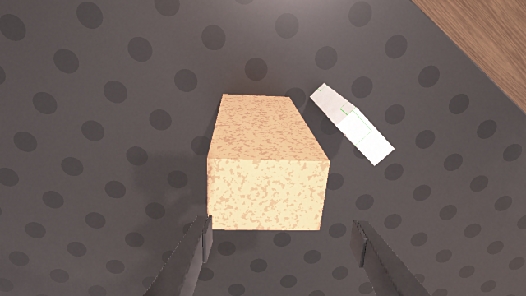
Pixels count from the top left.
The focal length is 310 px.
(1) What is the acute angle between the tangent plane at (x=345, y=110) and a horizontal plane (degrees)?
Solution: 90 deg
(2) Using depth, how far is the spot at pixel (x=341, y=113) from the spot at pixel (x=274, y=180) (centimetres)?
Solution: 8.8 centimetres
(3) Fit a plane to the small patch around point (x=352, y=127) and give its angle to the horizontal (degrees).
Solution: 0 deg
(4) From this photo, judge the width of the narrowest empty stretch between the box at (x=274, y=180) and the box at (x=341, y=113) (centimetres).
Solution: 2.0 centimetres
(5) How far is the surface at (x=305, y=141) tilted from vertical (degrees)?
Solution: 0 deg
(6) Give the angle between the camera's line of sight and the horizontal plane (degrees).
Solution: 67 deg
